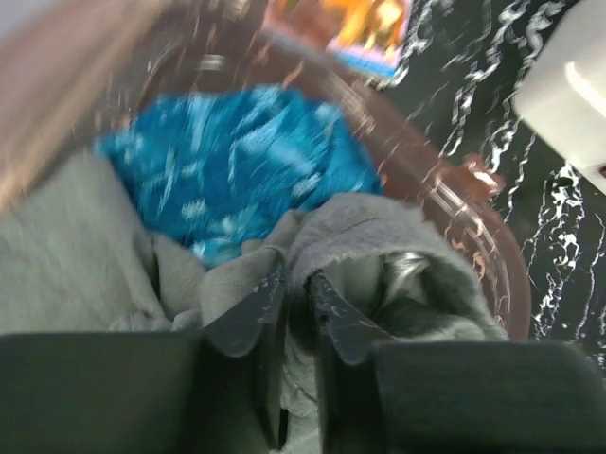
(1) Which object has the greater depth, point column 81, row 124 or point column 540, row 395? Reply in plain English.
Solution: Out of point column 81, row 124 and point column 540, row 395, the one further from the camera is point column 81, row 124.
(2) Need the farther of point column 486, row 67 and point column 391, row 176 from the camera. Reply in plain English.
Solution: Of point column 486, row 67 and point column 391, row 176, the more remote from the camera is point column 486, row 67.
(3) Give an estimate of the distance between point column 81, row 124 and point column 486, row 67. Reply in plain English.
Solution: The Euclidean distance from point column 81, row 124 to point column 486, row 67 measures 445 mm.
